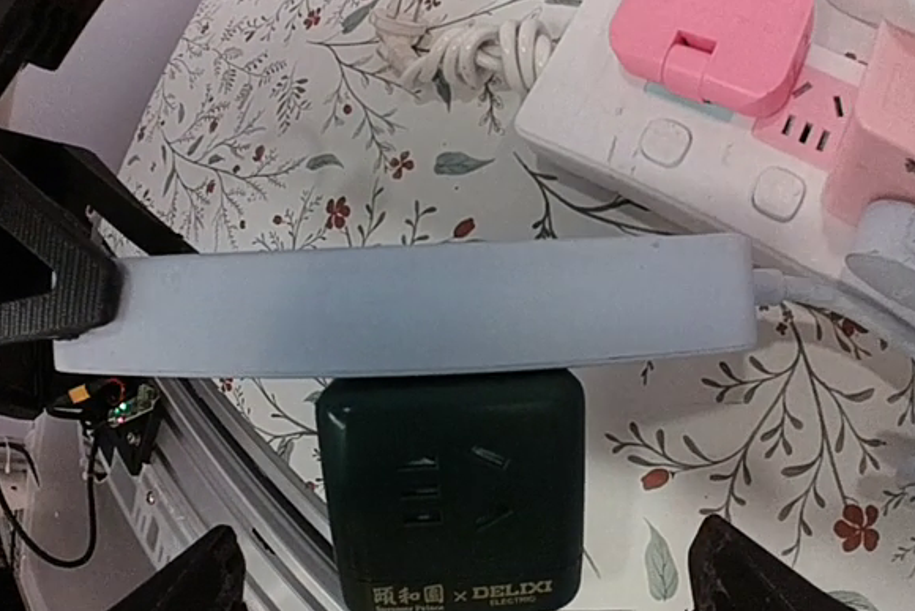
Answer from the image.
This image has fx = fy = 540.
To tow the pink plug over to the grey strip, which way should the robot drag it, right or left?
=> Left.
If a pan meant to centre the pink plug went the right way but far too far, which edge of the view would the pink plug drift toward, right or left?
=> Left.
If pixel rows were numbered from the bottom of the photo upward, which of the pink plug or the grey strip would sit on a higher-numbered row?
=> The pink plug.
